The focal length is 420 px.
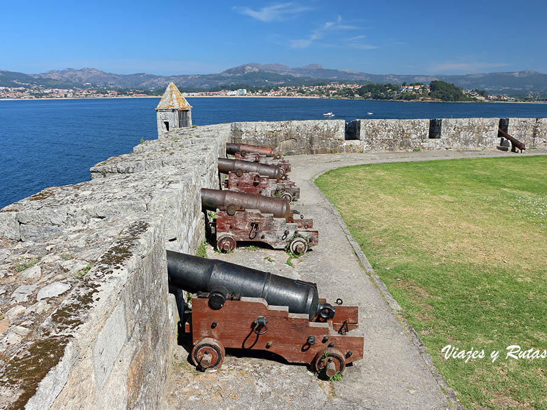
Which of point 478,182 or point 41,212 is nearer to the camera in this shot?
point 41,212

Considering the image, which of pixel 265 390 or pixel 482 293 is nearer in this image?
pixel 265 390

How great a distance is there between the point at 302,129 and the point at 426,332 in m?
12.2

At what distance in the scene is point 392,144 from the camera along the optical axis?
1748cm

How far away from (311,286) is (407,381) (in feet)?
3.78

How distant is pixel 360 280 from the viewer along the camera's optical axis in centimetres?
562

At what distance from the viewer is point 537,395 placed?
355 centimetres

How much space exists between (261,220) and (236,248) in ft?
2.07

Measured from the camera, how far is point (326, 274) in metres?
5.84

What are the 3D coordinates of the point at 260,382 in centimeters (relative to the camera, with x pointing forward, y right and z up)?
(356, -11, -150)

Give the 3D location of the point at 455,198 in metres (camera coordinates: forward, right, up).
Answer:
(9.97, 4.28, 0.14)

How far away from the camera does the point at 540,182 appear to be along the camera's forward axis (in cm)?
1200

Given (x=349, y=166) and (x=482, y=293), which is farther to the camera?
(x=349, y=166)

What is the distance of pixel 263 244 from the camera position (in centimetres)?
688

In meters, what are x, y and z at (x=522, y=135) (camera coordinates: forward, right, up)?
(18.63, 10.92, 3.06)

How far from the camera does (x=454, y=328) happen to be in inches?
178

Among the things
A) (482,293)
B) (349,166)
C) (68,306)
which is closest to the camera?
(68,306)

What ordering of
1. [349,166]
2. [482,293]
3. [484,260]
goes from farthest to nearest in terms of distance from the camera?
[349,166], [484,260], [482,293]

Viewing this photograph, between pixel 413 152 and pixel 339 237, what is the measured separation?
1126 cm

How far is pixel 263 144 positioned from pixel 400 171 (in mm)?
4898

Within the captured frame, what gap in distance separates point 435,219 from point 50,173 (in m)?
27.5

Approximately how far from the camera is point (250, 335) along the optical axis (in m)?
3.67

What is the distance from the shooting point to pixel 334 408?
3304 mm
